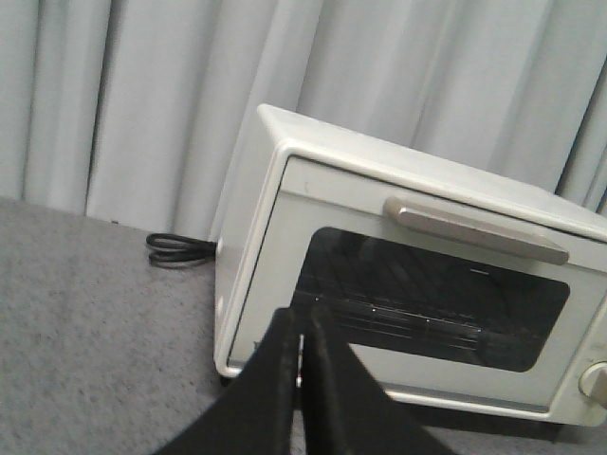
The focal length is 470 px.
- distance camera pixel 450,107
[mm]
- 643mm.
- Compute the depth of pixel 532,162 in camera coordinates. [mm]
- 673mm.
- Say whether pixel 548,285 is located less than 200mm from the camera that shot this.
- No.
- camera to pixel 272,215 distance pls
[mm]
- 328mm.
